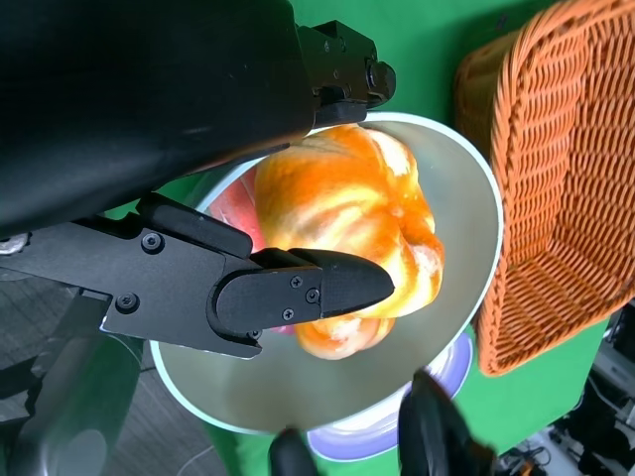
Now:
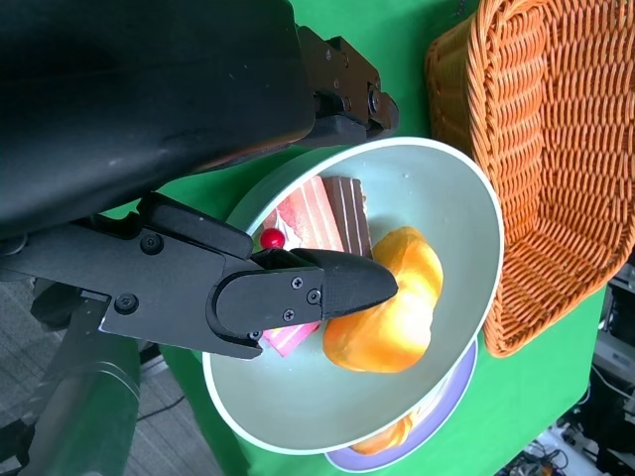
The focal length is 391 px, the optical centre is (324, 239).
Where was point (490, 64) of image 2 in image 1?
[519, 101]
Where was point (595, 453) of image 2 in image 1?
[579, 454]
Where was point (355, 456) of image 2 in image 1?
[336, 445]
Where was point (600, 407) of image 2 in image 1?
[591, 411]
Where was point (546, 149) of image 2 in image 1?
[570, 172]
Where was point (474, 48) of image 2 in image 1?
[504, 83]
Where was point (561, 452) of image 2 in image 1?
[545, 450]
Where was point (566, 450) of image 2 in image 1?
[550, 448]
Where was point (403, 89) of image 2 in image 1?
[429, 103]
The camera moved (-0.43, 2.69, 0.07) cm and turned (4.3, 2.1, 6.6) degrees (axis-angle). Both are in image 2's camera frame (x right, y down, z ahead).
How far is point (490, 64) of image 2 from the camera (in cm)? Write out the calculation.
In image 1: (519, 101)
Lens distortion: small
With the camera's turn undone = (519, 101) rotated by (-4.3, -2.1, -6.6) degrees = (482, 116)
Shift in y = 116 - 64 = 52 px
Pixels from centre = 116 - 239 = -123 px
Depth = (focal length * move down - pixels from centre * move ahead) / shift = (391 * 2.69 - (-123) * 0.07) / 52 = (1051.79 - (-8.61)) / 52 = 1060.4 / 52 = 20.4 cm
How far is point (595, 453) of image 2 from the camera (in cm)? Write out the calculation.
In image 1: (579, 454)
Lens distortion: small
With the camera's turn undone = (579, 454) rotated by (-4.3, -2.1, -6.6) degrees = (594, 457)
Shift in y = 457 - 453 = 4 px, too small to triangulate
Depth by eye: about 267.4 cm
